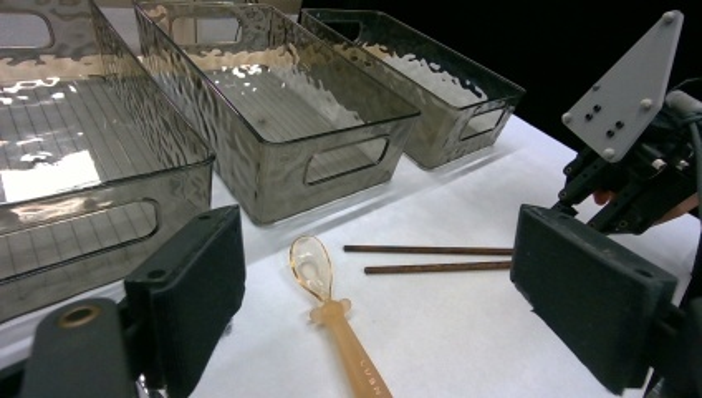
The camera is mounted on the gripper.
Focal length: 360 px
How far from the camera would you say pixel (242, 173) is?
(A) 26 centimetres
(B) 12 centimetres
(A) 26 centimetres
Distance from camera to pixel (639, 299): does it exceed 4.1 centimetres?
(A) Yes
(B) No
(A) Yes
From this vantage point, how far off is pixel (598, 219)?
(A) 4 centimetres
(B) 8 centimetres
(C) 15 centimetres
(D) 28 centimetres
(D) 28 centimetres
